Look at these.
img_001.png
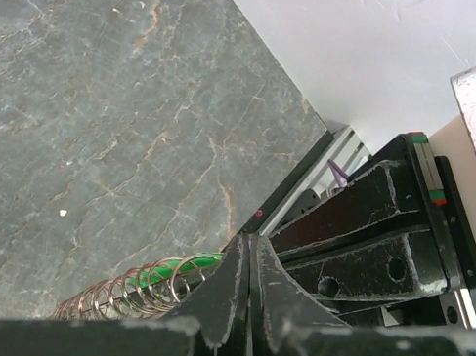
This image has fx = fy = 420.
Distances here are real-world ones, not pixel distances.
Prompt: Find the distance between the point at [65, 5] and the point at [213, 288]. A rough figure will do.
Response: approx. 52 cm

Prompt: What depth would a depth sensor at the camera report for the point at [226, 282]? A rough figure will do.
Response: approx. 10 cm

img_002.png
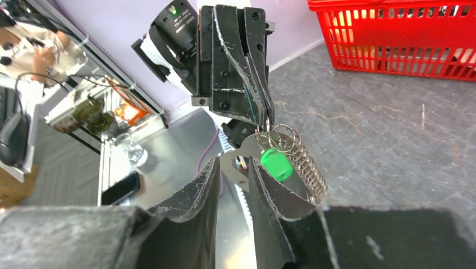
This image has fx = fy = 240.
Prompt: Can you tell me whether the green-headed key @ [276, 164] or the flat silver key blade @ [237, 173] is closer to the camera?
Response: the green-headed key

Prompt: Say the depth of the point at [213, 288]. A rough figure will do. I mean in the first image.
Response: approx. 9 cm

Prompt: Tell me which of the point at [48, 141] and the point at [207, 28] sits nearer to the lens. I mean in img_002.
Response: the point at [207, 28]

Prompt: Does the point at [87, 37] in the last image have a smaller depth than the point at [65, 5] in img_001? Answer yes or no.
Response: no

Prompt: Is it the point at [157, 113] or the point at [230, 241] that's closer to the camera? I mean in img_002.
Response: the point at [230, 241]

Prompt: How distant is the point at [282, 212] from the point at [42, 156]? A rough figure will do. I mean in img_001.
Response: approx. 32 cm

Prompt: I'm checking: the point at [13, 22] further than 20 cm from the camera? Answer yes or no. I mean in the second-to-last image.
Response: yes

